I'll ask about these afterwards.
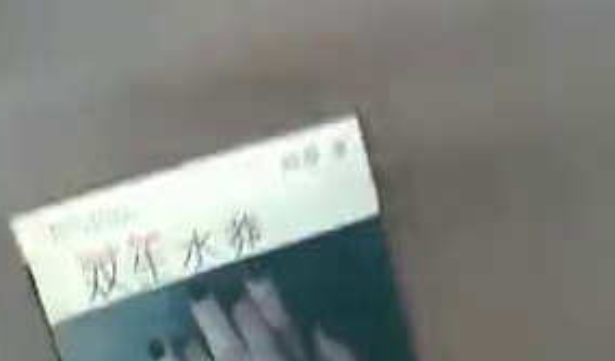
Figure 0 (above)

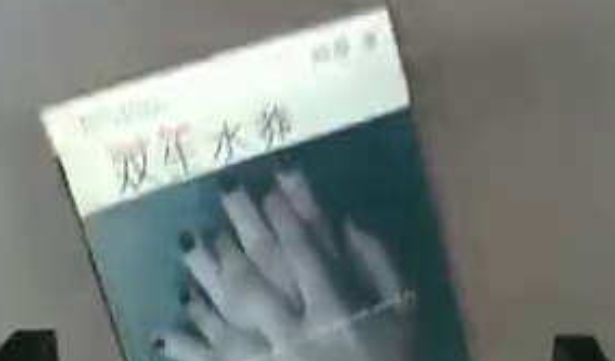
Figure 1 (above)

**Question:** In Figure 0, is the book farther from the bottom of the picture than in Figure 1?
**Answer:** no

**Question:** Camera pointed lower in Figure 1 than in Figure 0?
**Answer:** yes

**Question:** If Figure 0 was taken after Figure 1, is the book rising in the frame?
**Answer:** no

